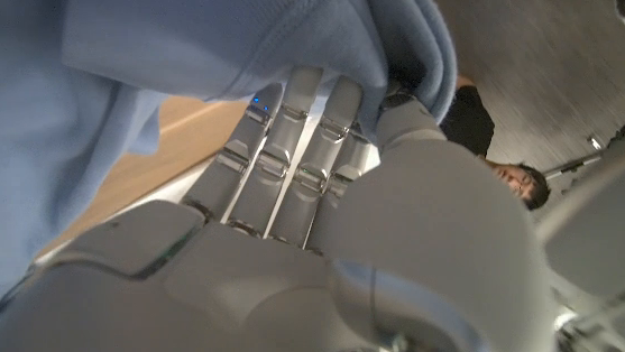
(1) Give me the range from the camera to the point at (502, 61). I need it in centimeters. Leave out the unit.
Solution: 125.2
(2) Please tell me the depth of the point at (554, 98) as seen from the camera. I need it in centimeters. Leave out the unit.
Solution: 122.3
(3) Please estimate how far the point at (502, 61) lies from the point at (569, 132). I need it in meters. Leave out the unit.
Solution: 0.451
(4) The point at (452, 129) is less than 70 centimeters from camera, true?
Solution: nope
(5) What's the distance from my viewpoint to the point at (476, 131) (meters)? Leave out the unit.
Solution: 1.161
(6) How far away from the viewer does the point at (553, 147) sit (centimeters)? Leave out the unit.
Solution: 132.9
